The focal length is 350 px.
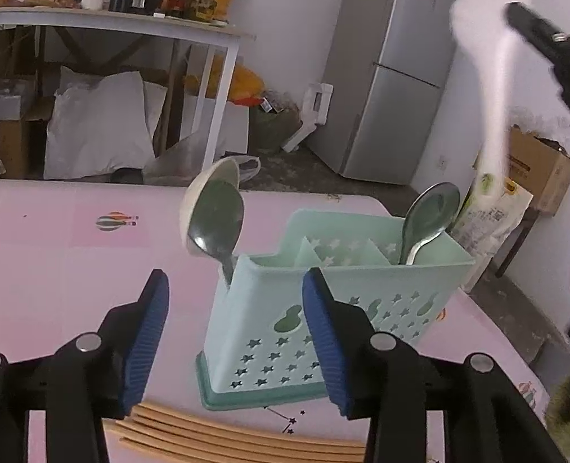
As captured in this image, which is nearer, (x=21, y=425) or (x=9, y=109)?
(x=21, y=425)

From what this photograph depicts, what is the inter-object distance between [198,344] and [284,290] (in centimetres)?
14.4

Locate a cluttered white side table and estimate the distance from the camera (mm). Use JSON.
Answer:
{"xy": [100, 19], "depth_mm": 709}

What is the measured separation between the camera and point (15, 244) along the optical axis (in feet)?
0.927

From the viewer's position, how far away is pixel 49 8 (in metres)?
0.617

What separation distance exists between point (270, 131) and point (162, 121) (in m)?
0.723

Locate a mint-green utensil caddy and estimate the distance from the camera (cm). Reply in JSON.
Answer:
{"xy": [346, 285], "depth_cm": 18.7}

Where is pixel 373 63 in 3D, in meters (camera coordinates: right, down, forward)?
(0.531, -0.935, 1.763)

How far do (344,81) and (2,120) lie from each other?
1873 millimetres

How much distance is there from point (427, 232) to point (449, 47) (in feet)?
7.060

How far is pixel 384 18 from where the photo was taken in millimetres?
1634

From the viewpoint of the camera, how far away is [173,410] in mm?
217

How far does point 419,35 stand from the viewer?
5.562 ft

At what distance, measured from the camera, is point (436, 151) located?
215.3cm

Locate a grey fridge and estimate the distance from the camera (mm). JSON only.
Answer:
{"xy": [398, 59], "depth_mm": 1745}

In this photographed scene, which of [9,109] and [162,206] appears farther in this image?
[9,109]

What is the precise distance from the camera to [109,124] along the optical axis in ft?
4.187

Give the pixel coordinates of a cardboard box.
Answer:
(539, 166)

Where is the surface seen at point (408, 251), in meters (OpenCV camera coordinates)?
(0.099, 0.018, 0.266)

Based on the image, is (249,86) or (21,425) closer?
(21,425)

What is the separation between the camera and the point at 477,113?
1812 millimetres

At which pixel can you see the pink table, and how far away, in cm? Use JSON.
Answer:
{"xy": [21, 273], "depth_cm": 25.8}
